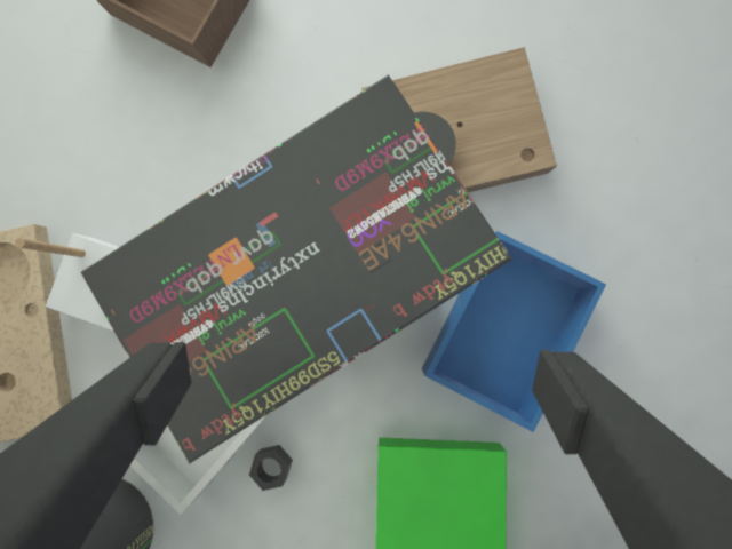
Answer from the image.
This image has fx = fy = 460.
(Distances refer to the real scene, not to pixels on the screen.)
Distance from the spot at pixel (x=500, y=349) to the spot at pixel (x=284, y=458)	17cm
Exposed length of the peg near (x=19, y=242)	6cm
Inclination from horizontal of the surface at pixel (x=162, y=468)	90°
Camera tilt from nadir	5°
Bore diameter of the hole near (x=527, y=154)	1cm
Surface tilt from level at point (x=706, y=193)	0°
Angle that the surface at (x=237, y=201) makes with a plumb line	90°
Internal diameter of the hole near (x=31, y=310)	1cm
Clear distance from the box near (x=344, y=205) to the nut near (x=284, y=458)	7cm
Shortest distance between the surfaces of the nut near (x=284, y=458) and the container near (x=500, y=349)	12cm
